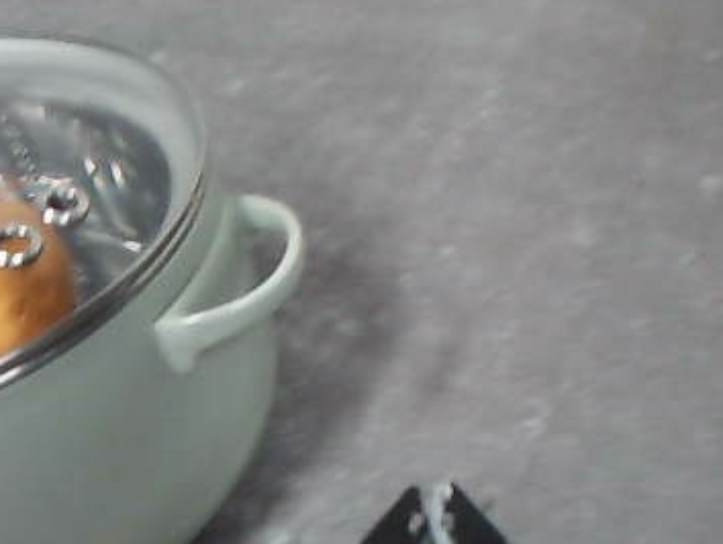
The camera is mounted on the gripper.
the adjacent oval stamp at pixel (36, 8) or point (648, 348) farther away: No adjacent oval stamp in this image.
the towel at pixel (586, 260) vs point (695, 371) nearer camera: Not in the image.
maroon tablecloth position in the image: Maroon tablecloth not found.
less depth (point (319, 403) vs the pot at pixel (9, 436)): pot at pixel (9, 436)
